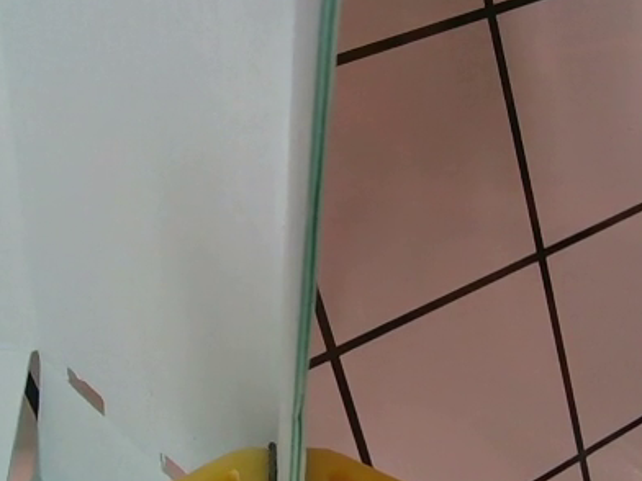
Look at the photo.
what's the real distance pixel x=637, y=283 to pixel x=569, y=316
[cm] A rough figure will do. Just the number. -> 4
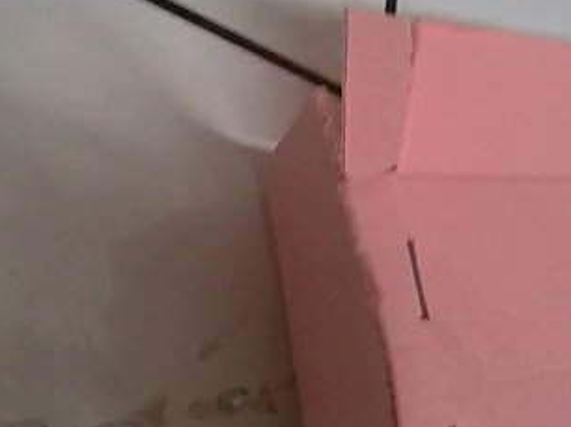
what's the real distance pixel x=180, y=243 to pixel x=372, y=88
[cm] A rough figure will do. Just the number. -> 5
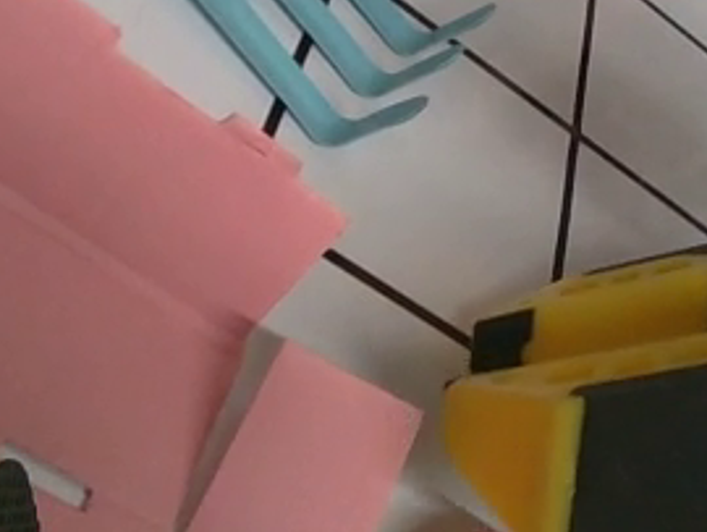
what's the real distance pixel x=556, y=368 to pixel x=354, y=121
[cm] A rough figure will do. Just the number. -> 10
